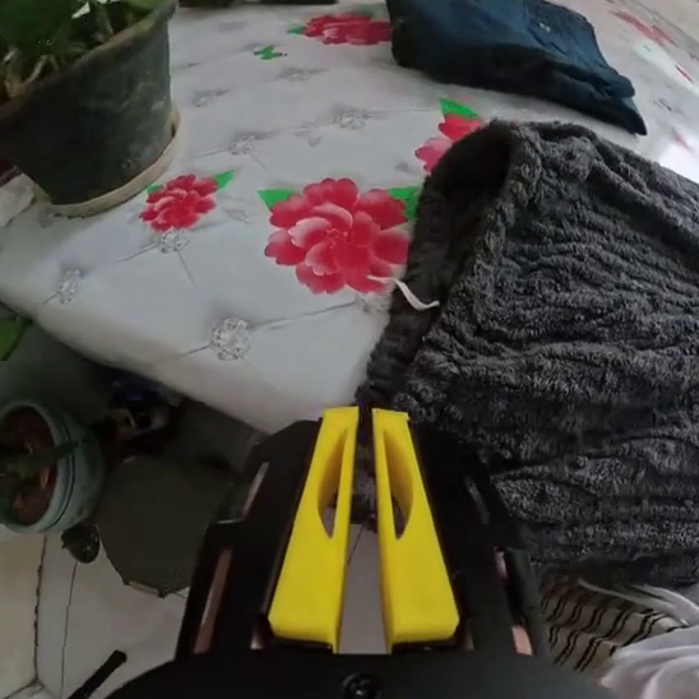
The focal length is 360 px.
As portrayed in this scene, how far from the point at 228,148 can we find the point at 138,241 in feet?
0.402

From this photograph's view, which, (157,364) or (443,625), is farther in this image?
(157,364)

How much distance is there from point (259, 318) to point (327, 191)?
0.410 feet

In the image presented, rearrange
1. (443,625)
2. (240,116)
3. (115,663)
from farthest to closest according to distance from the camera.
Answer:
(115,663) > (240,116) > (443,625)

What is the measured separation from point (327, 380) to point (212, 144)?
0.265 metres

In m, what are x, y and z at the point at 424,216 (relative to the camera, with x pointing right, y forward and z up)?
(0.057, 0.271, 0.106)

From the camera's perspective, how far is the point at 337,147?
310mm

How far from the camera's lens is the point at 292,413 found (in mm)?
241

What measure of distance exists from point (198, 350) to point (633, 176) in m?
0.418

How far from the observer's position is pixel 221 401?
248 millimetres

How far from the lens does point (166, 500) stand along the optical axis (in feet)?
1.896

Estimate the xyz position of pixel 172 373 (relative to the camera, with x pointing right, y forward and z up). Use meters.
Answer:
(-0.131, 0.249, -0.014)

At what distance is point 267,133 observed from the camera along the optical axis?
1.041 ft

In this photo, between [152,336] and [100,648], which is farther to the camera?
[100,648]

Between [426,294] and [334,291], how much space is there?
0.065 meters

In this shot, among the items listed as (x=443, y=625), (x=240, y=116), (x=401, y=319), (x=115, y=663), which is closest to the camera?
(x=443, y=625)

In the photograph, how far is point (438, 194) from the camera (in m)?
0.271

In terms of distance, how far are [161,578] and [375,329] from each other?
0.638 m

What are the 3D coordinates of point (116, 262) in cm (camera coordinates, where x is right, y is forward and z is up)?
(-19.6, 26.9, 8.0)

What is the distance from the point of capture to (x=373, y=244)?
0.273 m

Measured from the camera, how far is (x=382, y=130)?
1.044ft

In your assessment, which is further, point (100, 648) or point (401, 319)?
point (100, 648)

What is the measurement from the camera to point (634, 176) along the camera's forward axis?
0.265 meters
